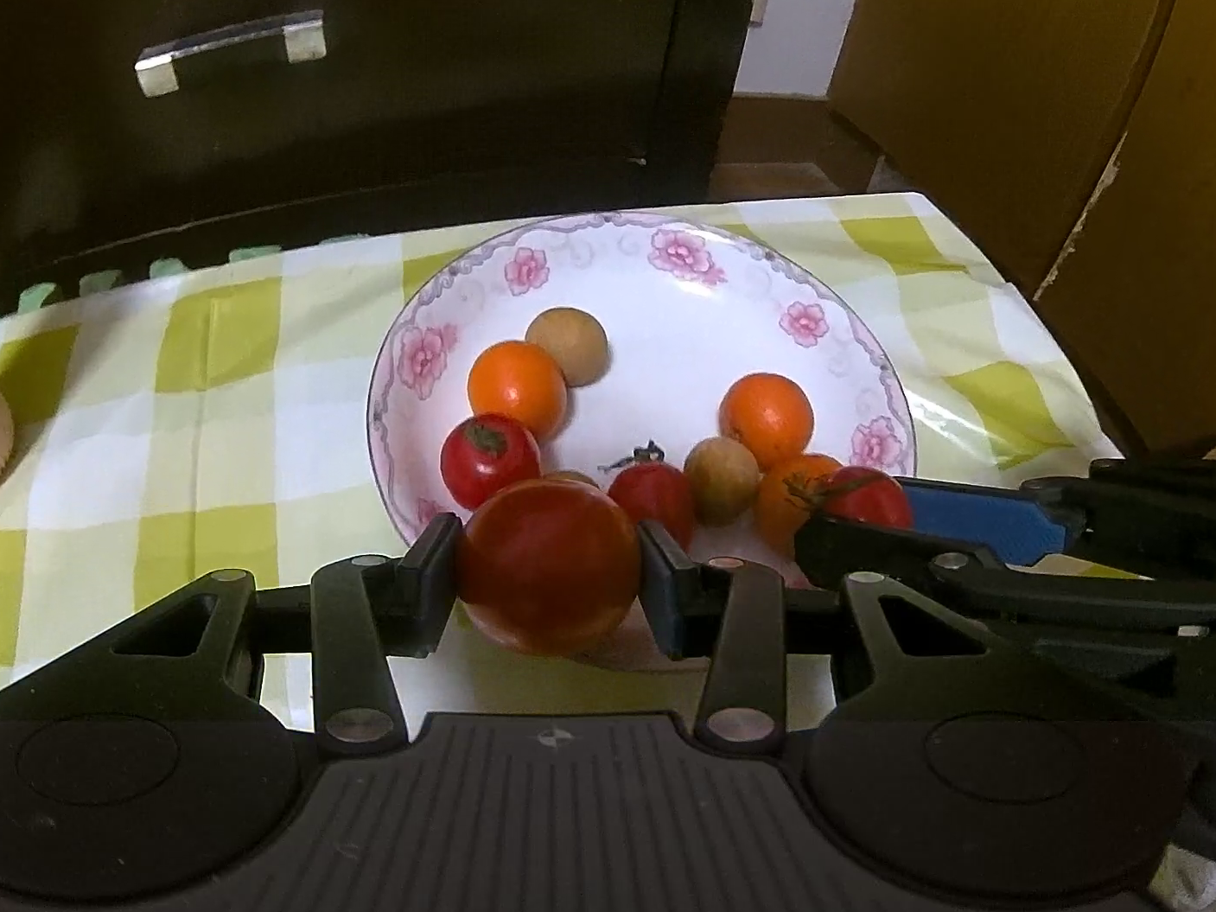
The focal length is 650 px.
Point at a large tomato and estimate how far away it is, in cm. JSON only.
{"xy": [550, 563], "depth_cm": 12.5}
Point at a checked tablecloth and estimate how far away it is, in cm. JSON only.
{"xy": [124, 407], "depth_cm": 22.6}
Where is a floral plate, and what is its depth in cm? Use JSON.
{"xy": [470, 299], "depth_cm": 24.1}
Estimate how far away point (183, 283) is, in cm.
26.8
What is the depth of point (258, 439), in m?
0.22
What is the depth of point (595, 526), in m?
0.13
